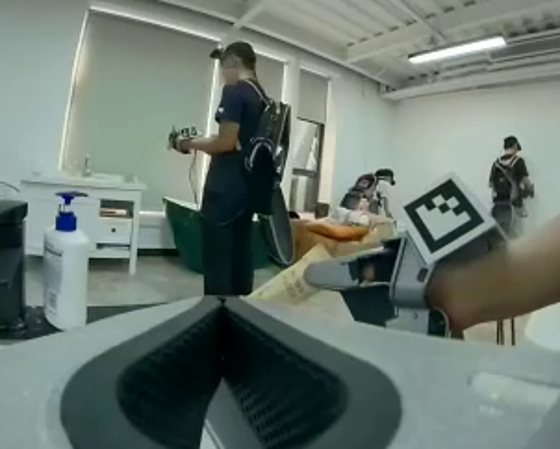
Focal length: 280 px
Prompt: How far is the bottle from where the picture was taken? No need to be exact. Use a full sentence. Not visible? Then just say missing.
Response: Looking through the camera, the bottle is about 0.3 m away.

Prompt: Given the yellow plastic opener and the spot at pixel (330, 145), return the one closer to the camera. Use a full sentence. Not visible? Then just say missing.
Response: missing

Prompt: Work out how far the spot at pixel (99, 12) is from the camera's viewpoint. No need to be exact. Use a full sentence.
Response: Looking through the camera, the spot at pixel (99, 12) is about 1.9 m away.

